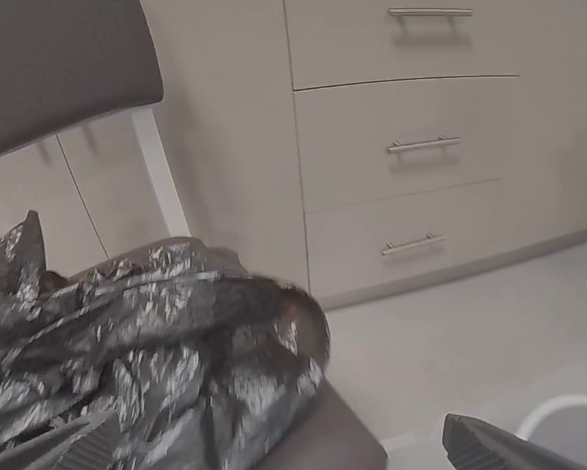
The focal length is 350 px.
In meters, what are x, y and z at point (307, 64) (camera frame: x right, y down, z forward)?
(0.023, -0.260, 0.507)

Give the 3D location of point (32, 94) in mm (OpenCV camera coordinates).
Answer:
(-256, -142, 282)

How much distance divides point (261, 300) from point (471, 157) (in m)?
0.60

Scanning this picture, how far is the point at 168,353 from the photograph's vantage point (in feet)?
0.74

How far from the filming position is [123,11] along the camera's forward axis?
0.30m

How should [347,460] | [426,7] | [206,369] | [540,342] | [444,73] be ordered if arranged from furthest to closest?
[540,342] → [444,73] → [426,7] → [206,369] → [347,460]

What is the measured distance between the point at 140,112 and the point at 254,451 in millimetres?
365

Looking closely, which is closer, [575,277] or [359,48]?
[359,48]

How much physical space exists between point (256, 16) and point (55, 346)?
1.558 feet

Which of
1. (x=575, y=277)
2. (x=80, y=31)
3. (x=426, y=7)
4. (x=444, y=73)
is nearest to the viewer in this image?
(x=80, y=31)

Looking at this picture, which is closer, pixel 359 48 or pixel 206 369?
pixel 206 369

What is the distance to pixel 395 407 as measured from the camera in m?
0.66

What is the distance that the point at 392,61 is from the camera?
0.53 meters

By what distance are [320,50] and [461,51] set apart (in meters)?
0.25

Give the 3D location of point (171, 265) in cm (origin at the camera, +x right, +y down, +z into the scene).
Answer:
(-9.3, 2.3, 26.0)

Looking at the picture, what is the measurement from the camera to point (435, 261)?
0.80 m

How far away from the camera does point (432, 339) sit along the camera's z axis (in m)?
0.79

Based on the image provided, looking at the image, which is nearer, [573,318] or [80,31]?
[80,31]

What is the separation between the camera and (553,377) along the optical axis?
64.9cm

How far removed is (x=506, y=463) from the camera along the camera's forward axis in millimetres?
64

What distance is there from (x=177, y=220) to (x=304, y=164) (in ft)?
0.83

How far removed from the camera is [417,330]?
81.4cm

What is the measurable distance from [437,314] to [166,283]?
2.560ft
